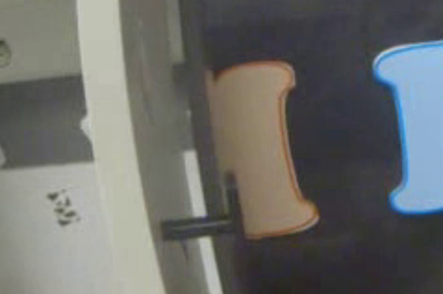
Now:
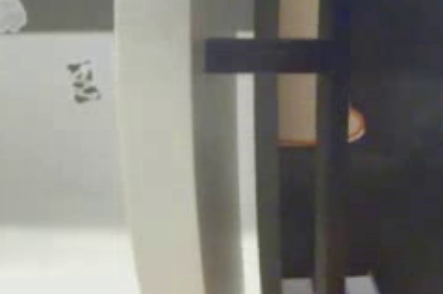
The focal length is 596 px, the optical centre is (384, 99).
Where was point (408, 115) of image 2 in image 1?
[354, 198]
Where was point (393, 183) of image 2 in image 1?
[351, 259]
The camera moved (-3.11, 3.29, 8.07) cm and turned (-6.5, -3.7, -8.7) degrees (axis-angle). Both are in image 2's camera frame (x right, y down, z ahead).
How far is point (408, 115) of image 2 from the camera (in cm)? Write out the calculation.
Same point in image 1: (354, 198)
Lens distortion: too large to triangulate
Depth: about 75.5 cm
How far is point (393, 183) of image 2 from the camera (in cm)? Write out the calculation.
Same point in image 1: (351, 259)
Lens distortion: too large to triangulate
Depth: about 76.8 cm
